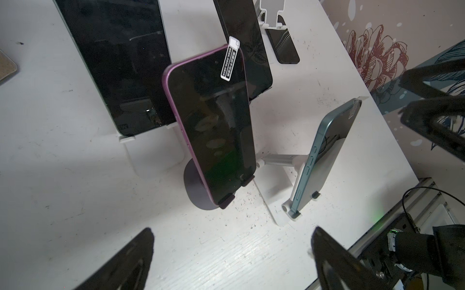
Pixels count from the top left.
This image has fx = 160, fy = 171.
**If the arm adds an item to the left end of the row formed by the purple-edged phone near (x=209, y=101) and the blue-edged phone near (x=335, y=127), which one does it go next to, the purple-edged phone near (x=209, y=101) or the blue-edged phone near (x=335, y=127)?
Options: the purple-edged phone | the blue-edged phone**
the purple-edged phone

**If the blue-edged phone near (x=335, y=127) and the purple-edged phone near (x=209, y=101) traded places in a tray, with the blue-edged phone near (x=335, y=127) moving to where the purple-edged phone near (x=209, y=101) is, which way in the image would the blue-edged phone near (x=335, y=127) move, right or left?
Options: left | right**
left

